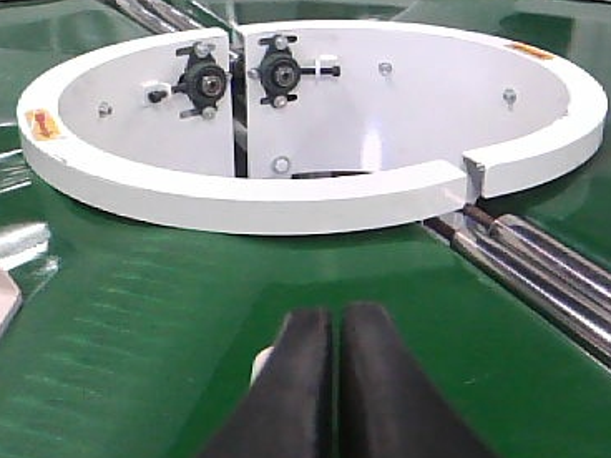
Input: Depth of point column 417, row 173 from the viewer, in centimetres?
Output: Looks like 69.7 centimetres.
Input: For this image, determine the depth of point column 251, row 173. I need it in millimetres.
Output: 1201 millimetres from the camera.
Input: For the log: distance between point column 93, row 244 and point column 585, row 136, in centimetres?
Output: Around 46.9 centimetres, point to point.
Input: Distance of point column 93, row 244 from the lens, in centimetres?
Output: 66.7 centimetres, roughly.
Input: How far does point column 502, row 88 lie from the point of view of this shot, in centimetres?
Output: Point column 502, row 88 sits about 106.3 centimetres away.
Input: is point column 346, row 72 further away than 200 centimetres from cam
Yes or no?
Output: no
